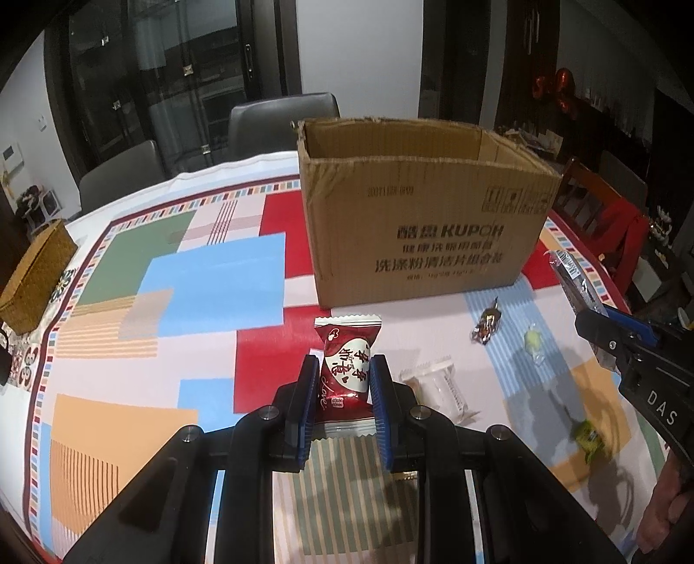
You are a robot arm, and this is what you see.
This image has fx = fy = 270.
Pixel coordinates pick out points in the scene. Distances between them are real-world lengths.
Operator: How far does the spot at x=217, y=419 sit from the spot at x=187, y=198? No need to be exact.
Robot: roughly 46 cm
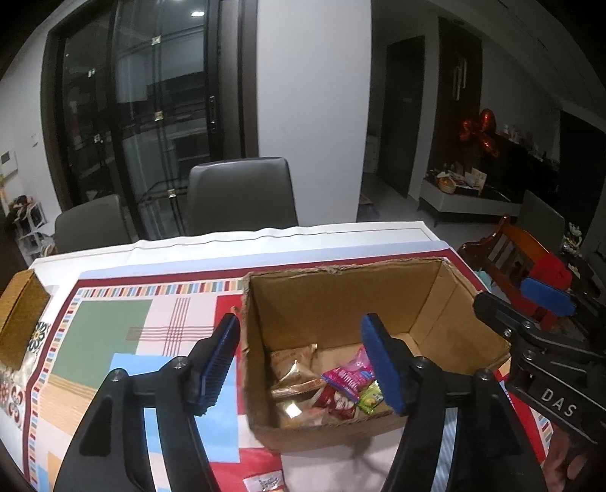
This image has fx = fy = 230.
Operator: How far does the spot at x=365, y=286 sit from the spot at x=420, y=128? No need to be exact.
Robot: roughly 265 cm
